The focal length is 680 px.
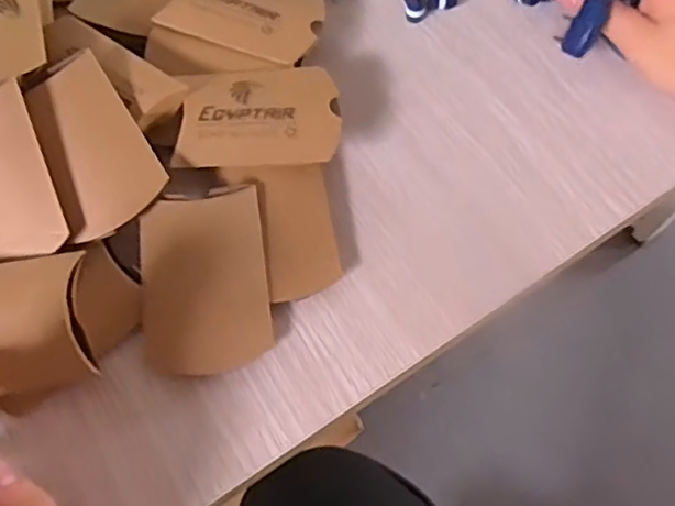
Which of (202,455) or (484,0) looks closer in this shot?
(202,455)

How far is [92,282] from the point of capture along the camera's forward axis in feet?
1.01

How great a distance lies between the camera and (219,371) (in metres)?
0.31

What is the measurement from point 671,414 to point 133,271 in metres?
0.96

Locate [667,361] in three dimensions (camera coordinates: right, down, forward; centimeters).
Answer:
(51.5, 16.5, 105.4)

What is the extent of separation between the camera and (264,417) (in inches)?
12.06

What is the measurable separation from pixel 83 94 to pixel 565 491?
91.6 centimetres

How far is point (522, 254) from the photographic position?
0.34 metres

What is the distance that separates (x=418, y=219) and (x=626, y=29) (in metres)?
0.16

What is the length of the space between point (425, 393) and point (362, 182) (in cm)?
73.5

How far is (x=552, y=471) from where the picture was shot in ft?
3.31

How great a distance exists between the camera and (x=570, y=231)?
1.123ft

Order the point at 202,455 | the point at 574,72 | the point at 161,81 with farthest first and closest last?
the point at 574,72 → the point at 161,81 → the point at 202,455

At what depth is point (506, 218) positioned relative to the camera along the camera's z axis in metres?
0.35

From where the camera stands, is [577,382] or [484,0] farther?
[577,382]

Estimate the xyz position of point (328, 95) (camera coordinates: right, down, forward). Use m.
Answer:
(-0.004, -0.082, 0.344)

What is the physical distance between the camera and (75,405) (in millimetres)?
308

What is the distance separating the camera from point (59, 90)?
1.049 ft

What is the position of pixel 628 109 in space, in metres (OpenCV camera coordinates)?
(0.166, -0.082, 0.375)

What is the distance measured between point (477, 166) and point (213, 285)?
15.2 centimetres

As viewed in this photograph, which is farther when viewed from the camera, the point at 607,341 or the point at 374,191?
the point at 607,341

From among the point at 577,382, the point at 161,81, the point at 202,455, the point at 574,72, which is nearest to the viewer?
the point at 202,455

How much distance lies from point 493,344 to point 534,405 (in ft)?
0.35
